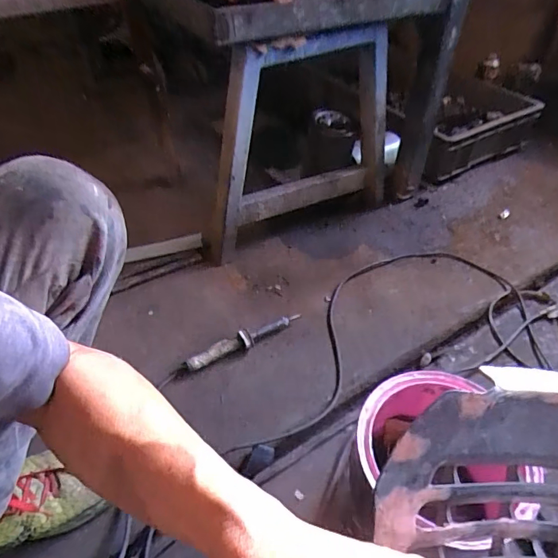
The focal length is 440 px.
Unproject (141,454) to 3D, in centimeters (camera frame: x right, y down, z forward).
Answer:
(-7.6, 9.8, 24.6)

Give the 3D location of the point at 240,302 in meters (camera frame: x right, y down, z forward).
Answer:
(-0.068, 0.042, 0.791)

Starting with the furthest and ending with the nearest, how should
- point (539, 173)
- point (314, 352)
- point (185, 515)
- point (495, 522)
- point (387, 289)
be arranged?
point (539, 173)
point (387, 289)
point (314, 352)
point (495, 522)
point (185, 515)

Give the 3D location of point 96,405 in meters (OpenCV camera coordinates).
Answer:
(-0.114, 0.079, 0.277)

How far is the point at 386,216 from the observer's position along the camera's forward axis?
3.198 feet

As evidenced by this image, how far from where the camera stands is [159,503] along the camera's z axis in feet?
0.79

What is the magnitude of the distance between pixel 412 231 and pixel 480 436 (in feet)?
2.26

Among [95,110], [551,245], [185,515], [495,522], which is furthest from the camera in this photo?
[95,110]

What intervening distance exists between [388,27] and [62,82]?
1.07 m

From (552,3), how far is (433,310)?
102.1 cm

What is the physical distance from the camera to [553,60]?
4.159 ft

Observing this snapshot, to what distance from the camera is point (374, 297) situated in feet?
2.65

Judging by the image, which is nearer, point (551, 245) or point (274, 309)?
point (274, 309)

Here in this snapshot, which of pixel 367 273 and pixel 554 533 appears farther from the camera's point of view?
pixel 367 273

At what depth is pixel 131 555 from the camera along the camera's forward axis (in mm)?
517

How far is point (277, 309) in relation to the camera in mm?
785

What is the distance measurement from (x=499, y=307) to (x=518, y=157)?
569 millimetres

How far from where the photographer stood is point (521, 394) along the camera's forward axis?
30.4 cm

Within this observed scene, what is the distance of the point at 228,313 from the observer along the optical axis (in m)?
0.77

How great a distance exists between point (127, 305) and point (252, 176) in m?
0.50

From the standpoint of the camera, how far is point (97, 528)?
549mm

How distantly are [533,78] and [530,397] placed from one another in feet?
4.06

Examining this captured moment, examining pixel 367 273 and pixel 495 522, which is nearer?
pixel 495 522
